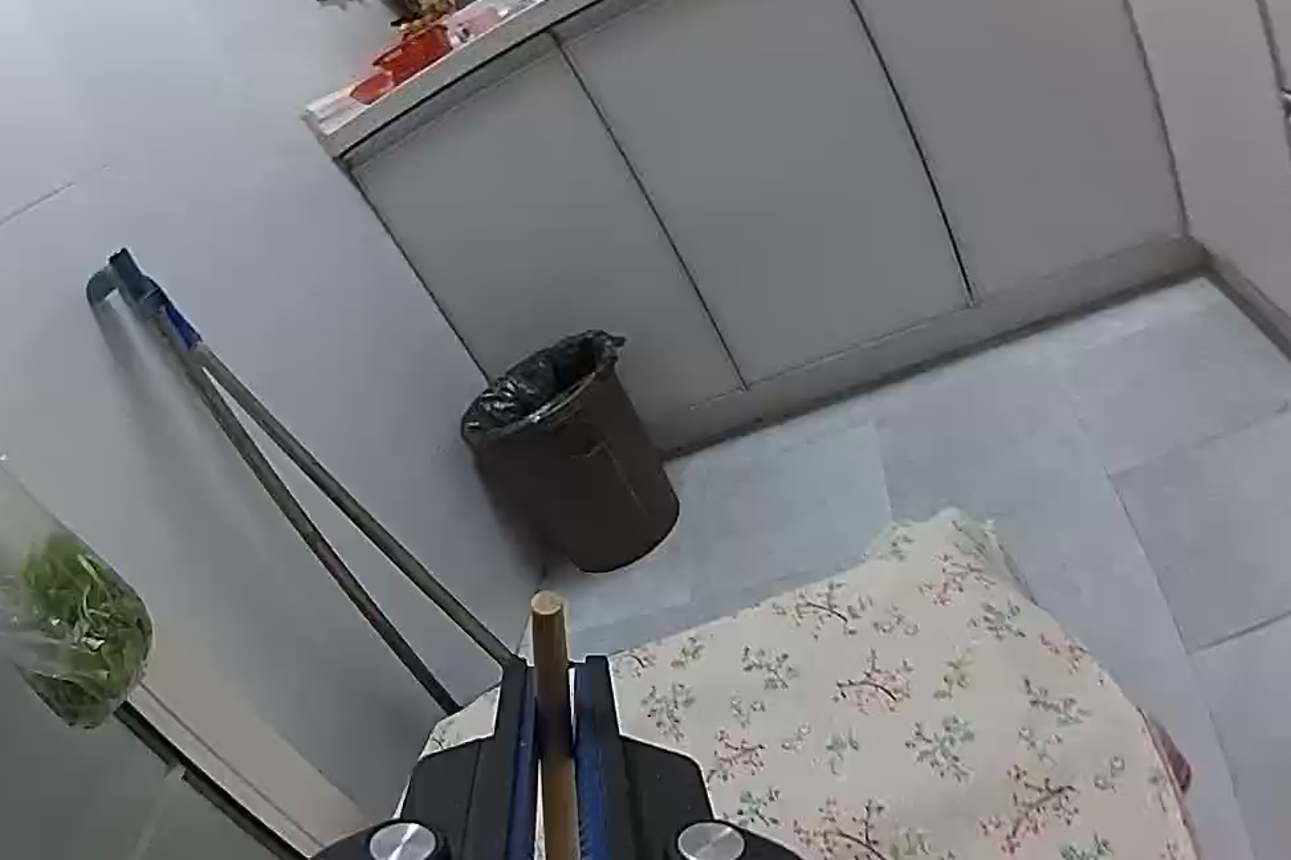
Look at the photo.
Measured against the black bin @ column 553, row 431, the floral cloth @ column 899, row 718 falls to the right in the image.
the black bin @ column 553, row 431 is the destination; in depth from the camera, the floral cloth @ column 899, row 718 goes farther
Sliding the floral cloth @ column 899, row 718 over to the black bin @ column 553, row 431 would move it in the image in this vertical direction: up.
